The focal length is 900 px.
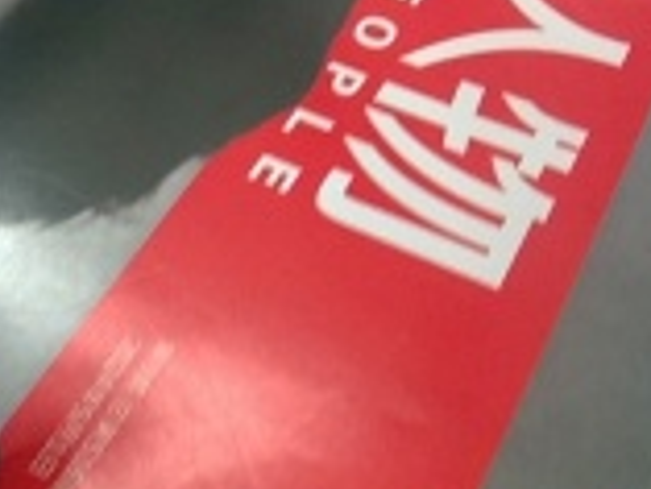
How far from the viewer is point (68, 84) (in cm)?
11.1

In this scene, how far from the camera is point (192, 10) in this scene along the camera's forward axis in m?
0.122

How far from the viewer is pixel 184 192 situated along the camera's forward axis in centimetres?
10.2

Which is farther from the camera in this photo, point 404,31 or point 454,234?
point 404,31

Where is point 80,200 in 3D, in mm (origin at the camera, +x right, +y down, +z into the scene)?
(-27, -5, 101)

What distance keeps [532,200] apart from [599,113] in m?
0.022

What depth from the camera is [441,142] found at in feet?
0.349

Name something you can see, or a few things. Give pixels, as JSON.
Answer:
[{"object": "red band", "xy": [400, 171]}]

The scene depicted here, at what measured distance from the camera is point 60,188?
0.333ft

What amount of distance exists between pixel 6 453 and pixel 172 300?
22mm

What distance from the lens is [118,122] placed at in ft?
0.351

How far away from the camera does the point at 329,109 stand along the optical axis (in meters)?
0.109

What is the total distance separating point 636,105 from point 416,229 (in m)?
0.045

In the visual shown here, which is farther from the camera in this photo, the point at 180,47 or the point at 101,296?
the point at 180,47

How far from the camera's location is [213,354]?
91 millimetres

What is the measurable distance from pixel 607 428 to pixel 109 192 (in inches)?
2.31

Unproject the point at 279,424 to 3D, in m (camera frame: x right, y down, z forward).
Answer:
(-0.004, 0.017, 0.087)

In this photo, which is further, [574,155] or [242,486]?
[574,155]
